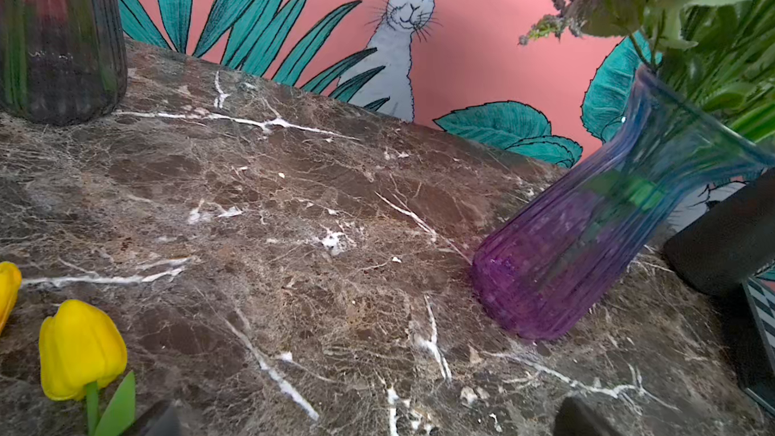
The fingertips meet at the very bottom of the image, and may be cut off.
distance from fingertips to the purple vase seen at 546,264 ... 26.9 cm.
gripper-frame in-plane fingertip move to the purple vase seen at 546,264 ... Right: 15.1 cm / down: 9.9 cm.
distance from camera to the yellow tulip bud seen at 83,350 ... 18.7 cm.
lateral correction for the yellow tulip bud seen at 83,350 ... Left.
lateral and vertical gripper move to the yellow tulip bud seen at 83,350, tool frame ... Left: 13.7 cm / down: 5.7 cm.
